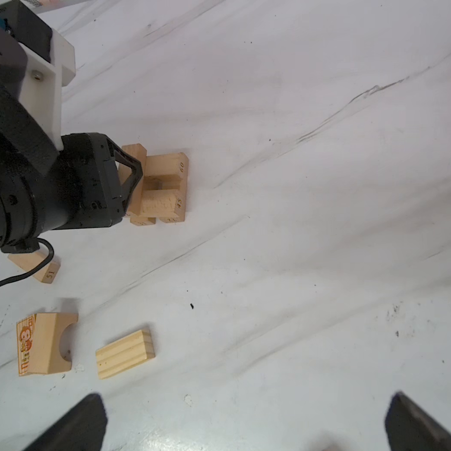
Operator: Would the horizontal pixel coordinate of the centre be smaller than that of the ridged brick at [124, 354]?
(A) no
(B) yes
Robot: A
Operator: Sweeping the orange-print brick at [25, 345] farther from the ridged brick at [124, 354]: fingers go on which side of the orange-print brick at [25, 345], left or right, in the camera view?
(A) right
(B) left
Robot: A
